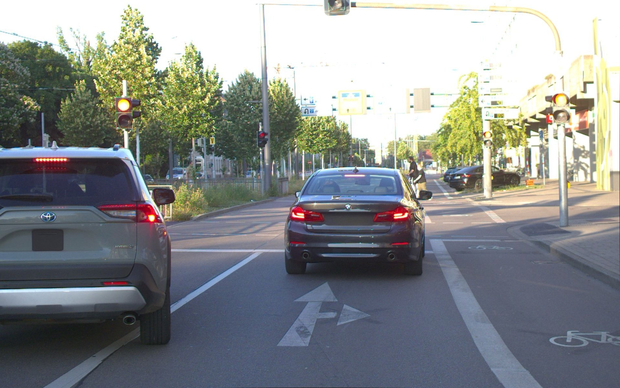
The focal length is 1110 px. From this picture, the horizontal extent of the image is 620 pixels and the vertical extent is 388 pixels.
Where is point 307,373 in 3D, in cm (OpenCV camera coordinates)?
(0, 132, 803)

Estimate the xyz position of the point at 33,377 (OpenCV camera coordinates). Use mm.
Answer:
(-1964, 1332, 7920)

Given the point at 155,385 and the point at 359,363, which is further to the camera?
the point at 359,363

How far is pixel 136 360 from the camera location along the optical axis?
8495mm

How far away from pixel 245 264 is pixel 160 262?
26.9 feet

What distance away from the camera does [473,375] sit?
7.87 meters

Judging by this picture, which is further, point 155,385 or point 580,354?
point 580,354

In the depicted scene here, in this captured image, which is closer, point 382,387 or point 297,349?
point 382,387

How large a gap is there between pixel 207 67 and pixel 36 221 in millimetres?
37276

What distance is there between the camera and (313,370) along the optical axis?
317 inches

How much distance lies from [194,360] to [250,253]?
992 centimetres

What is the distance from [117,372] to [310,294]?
487 cm

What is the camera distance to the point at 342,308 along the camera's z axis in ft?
38.0

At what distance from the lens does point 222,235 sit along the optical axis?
74.5 ft

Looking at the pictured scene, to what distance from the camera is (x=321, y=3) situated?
26.5 m

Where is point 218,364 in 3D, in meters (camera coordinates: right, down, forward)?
(-0.68, 1.31, 8.36)

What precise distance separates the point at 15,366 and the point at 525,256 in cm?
1118

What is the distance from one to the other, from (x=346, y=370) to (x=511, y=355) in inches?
57.9

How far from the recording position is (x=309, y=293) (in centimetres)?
1286

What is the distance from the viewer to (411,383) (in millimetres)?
7636

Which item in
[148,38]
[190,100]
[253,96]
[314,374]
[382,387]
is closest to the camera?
[382,387]

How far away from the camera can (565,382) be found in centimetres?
768

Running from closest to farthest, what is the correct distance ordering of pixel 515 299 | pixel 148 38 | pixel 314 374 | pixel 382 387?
pixel 382 387
pixel 314 374
pixel 515 299
pixel 148 38
